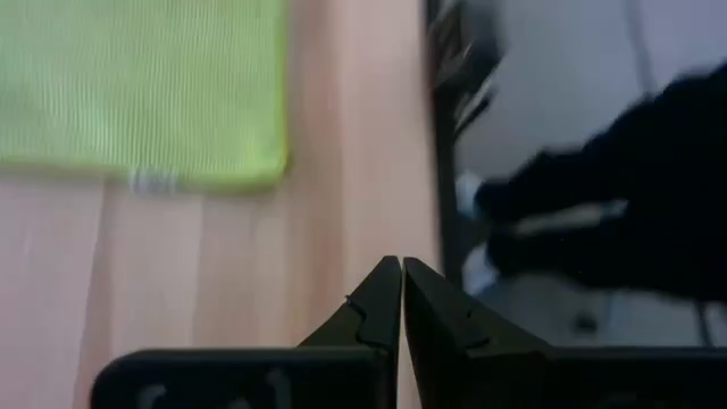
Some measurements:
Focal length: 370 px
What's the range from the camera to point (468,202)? It's about 0.25 meters away.
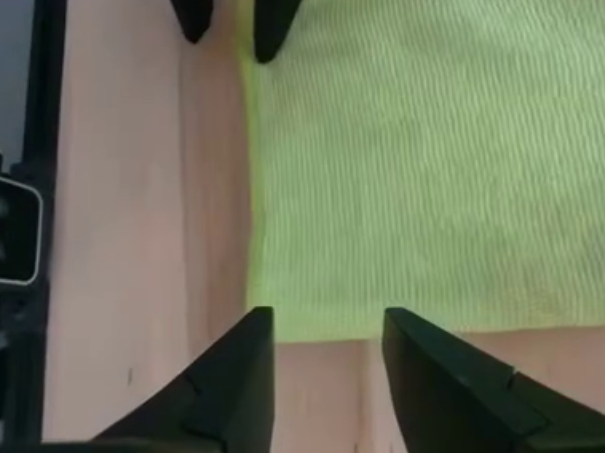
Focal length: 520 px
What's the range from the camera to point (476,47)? It's about 0.20 meters away.
